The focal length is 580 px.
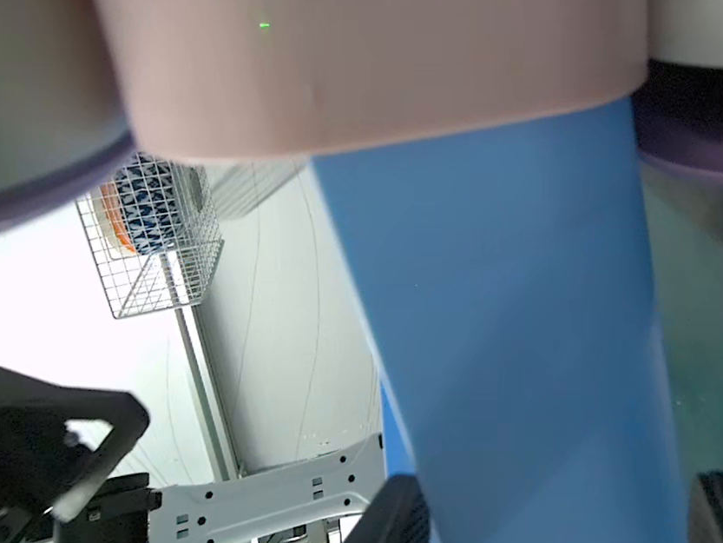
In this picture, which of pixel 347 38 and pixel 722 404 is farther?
pixel 722 404

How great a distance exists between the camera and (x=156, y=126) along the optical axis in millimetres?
76

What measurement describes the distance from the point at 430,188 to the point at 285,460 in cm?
101.7

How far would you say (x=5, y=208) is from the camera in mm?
79

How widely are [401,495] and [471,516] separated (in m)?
0.011

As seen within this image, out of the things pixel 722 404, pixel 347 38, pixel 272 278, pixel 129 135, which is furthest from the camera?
pixel 272 278

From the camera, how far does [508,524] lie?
88 millimetres

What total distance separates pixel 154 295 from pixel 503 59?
0.813m

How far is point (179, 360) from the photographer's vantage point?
956mm

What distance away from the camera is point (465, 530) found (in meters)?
0.088

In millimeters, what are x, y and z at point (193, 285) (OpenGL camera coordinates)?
(-197, -10, -834)

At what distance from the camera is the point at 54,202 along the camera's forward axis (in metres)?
0.083

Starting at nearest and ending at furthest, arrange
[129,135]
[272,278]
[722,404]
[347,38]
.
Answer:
1. [347,38]
2. [129,135]
3. [722,404]
4. [272,278]

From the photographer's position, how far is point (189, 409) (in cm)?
99.4

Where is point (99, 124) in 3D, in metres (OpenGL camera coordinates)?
(-0.031, 0.018, -0.083)

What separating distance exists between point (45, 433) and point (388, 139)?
263 mm

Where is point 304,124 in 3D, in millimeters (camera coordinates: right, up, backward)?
(-5, 14, -64)

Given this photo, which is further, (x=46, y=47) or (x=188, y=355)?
(x=188, y=355)

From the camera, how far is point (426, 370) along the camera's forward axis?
79mm

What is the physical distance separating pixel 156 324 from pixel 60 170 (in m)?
0.882

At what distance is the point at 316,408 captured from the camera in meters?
0.996

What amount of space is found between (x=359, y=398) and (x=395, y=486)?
0.907 meters

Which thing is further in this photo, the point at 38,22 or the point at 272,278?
the point at 272,278
